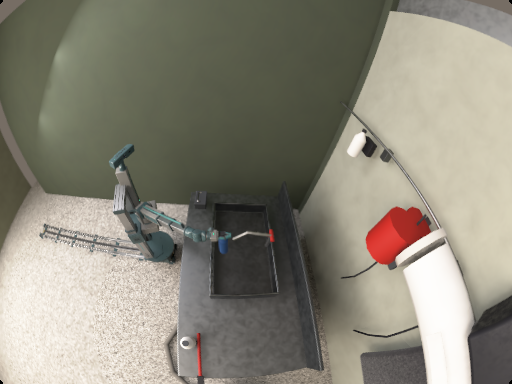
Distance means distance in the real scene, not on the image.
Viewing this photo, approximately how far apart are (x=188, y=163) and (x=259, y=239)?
131.8 cm

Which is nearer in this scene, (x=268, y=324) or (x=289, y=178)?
(x=268, y=324)

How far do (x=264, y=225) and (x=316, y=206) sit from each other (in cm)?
103.9

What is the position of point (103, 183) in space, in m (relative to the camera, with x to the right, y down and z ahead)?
(-2.423, -0.135, 2.362)

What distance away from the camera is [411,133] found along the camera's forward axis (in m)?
1.054

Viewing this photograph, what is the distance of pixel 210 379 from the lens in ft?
4.407

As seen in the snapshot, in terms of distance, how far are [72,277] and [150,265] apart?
4.443ft

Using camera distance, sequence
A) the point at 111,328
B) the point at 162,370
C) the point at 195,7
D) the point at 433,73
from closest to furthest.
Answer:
the point at 433,73
the point at 195,7
the point at 162,370
the point at 111,328

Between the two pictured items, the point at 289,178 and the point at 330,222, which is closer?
the point at 330,222

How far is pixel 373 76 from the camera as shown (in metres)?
1.375

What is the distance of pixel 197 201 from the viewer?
1836 mm

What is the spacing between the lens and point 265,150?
2.271 m

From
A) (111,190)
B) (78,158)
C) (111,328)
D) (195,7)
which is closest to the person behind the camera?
(195,7)

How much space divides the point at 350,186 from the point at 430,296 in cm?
142.4

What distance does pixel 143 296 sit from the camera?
1.844 m

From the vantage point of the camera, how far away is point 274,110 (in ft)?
6.173

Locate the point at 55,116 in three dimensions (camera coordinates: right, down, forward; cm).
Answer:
(-264.5, -99.6, 136.6)

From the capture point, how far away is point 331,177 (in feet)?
7.345

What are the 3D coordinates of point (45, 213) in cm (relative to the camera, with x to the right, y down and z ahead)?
(-405.6, 41.4, 204.1)

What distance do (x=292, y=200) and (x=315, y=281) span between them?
131.9 cm

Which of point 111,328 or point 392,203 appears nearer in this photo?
point 392,203

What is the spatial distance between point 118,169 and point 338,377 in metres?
3.235

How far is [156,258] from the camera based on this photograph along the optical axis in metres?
2.010
